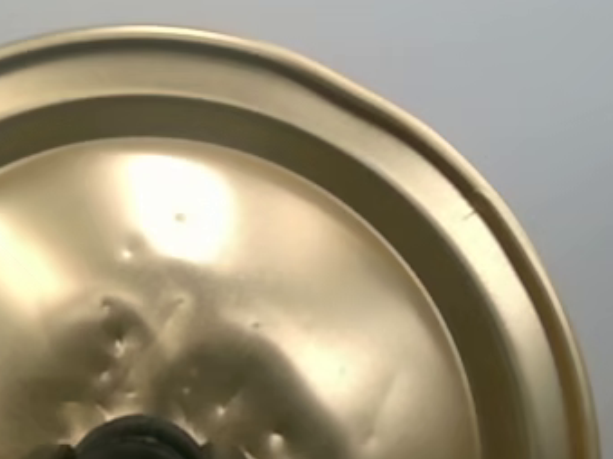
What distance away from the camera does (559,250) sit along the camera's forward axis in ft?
1.628

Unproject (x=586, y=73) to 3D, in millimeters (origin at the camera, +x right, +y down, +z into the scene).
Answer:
(178, -99, 489)

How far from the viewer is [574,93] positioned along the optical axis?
0.486m

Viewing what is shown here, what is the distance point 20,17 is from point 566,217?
14.23 inches

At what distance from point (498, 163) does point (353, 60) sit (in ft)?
0.394

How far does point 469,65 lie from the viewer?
0.451 m

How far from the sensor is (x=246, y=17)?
1.275ft

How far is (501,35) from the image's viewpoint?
458 mm

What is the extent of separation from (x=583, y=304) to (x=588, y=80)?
0.488 ft

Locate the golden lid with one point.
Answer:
(167,228)

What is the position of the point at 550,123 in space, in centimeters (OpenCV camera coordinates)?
(15.4, -6.6, 48.2)

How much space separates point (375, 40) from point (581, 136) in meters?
0.164

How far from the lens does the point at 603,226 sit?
507 mm

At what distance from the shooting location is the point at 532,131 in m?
0.477

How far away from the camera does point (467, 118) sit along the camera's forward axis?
457 millimetres
